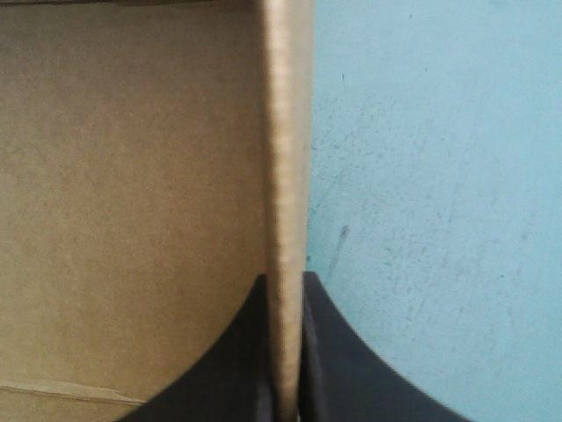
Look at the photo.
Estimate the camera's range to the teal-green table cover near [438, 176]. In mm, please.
around 379 millimetres
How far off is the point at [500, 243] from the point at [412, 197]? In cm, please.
around 7.9 centimetres
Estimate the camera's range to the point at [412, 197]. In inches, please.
around 14.8 inches
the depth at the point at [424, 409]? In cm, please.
around 6.2 centimetres
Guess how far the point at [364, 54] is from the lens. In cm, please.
around 40.8 centimetres
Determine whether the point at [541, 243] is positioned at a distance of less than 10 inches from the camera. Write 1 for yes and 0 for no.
0
